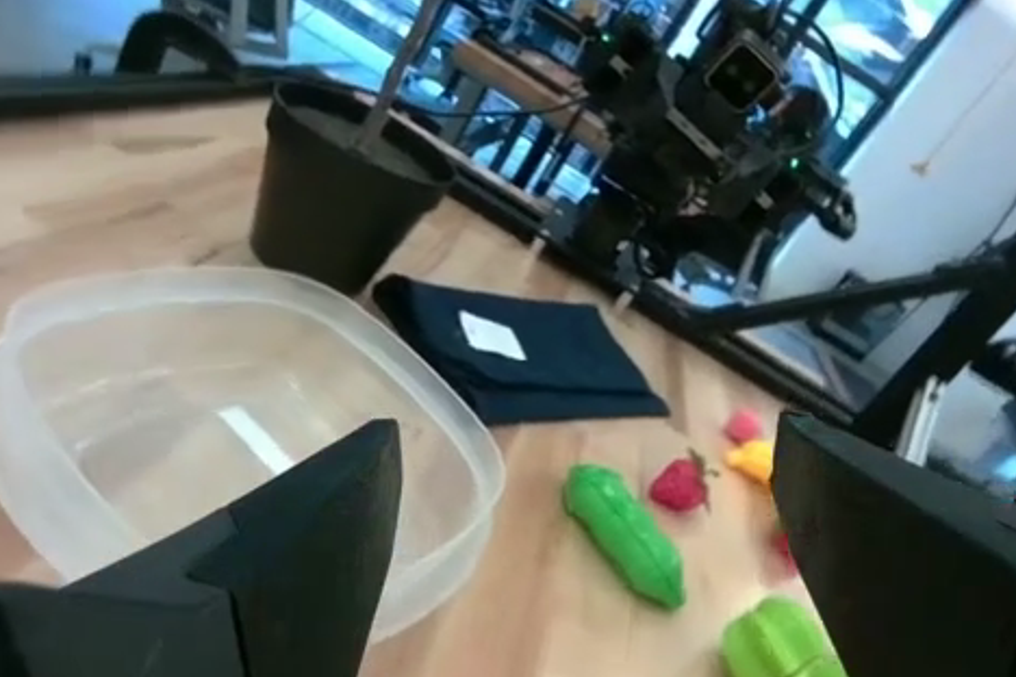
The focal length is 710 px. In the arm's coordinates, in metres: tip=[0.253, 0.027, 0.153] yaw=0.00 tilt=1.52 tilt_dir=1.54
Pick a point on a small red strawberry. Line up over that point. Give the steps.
Small red strawberry: at (680, 482)
Going straight down, the gripper lands: below the picture
Gap right in the picture ~ 0.185 m
Gap up in the picture ~ 0.278 m
Picture right, in the arm's axes = (cos(yaw), sin(yaw)) = (cos(0.00), sin(0.00)) = (1.000, 0.000)
Picture up, in the arm's axes = (-sin(yaw), cos(yaw)) = (0.000, 1.000)
Move = gap right * picture right + gap up * picture up = 0.185 * (1.000, 0.000) + 0.278 * (0.000, 1.000) = (0.185, 0.278) m
New position = tip + move = (0.253, 0.027) + (0.185, 0.278) = (0.438, 0.305) m
Length of the move = sqrt(0.185**2 + 0.278**2) = 0.334 m
Already lined up (within 0.02 m)? 0.334 >= 0.02, so no
